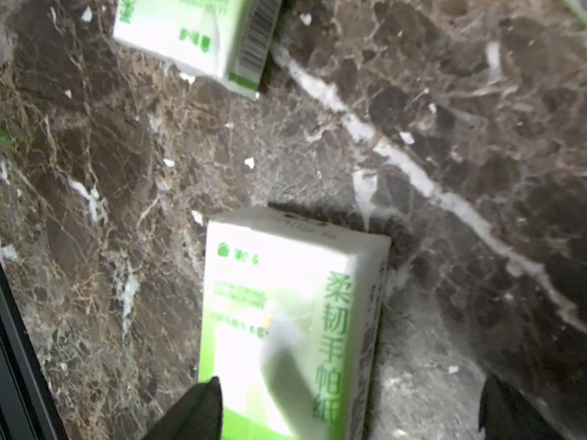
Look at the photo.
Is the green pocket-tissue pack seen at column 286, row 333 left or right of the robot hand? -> left
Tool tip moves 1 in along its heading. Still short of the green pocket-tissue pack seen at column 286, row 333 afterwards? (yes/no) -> no
